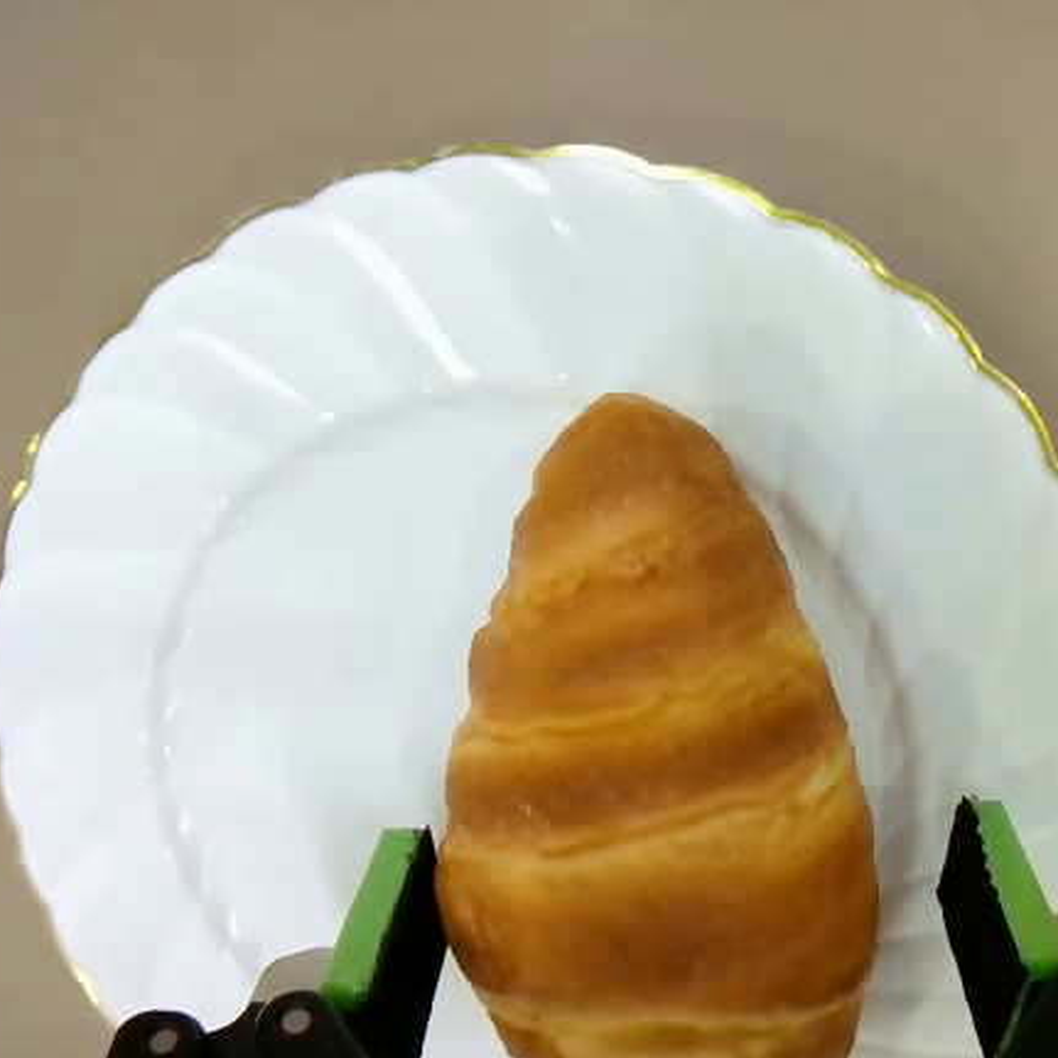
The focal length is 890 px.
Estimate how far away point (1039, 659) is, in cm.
13.8
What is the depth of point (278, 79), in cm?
14.1
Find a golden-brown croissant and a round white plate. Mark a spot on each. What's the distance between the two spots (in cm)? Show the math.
Golden-brown croissant: pixel (661, 799), depth ~ 11.5 cm
Round white plate: pixel (283, 492), depth ~ 14.8 cm
Difference across the image ~ 7.9 cm
Depth difference = 14.8 - 11.5 = 3.3 cm
Total distance = sqrt(difference across the image**2 + depth difference**2) = sqrt(7.9**2 + 3.3**2) = 8.6 cm
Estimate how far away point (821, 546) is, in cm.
14.1
